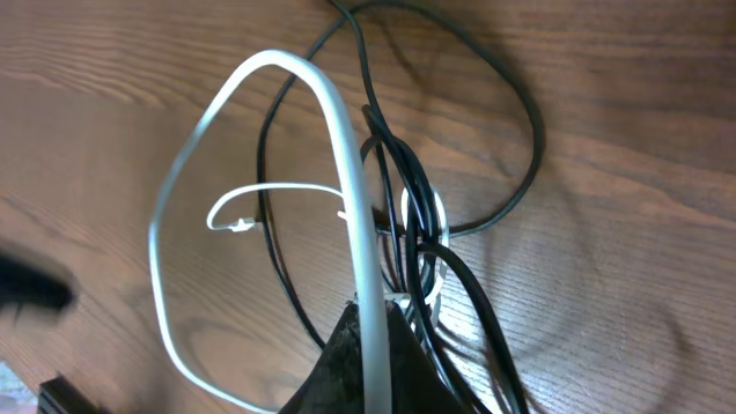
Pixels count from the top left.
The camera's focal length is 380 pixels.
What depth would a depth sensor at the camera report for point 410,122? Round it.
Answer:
0.26 metres.
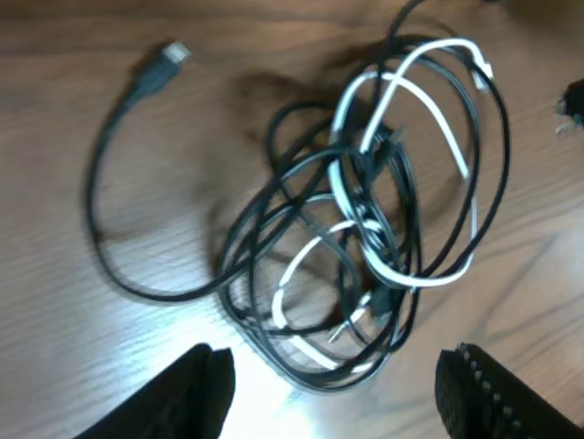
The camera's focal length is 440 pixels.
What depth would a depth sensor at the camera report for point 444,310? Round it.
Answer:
0.30 metres.
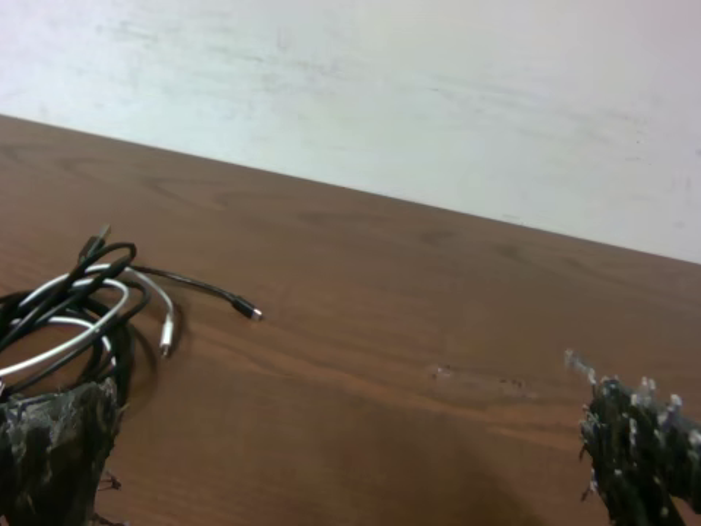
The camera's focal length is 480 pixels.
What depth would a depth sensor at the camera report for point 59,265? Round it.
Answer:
0.39 metres.
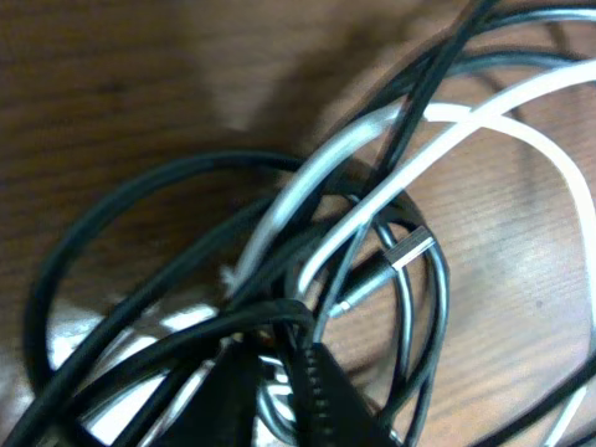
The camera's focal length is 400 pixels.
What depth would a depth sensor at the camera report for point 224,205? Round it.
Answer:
0.10 metres.
